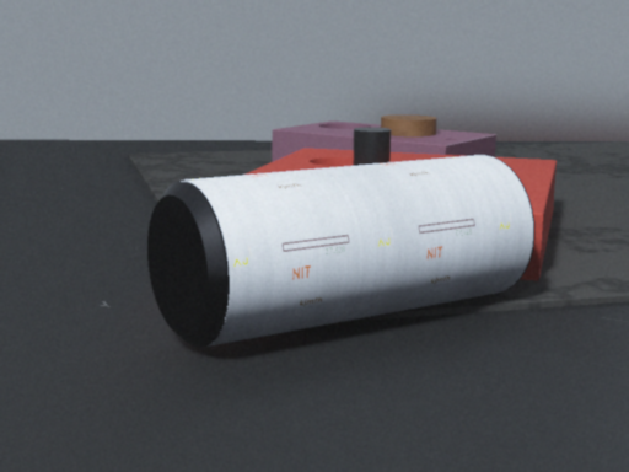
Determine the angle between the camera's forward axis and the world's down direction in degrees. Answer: 77
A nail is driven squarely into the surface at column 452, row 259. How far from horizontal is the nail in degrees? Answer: 8
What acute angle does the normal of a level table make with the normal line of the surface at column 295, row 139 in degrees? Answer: 90
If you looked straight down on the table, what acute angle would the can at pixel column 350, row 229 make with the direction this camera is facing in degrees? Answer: 57
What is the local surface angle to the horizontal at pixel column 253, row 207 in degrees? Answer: 41
